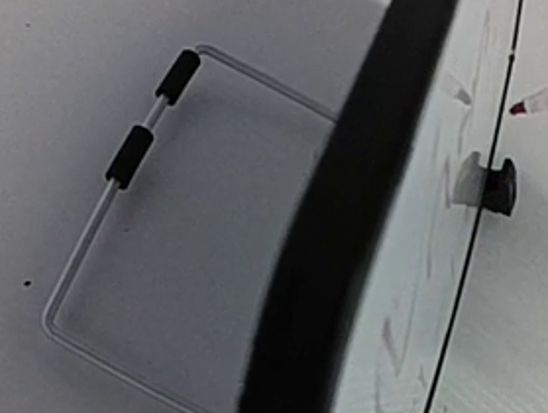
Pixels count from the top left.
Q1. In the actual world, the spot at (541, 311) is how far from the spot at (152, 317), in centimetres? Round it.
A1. 18 centimetres

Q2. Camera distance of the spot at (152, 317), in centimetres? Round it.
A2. 26 centimetres

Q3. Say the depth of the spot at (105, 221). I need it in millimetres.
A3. 275 millimetres

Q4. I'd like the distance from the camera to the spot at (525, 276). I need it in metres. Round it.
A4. 0.31 metres

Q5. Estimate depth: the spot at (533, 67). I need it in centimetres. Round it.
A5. 38 centimetres

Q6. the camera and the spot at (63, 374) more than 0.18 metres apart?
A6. Yes

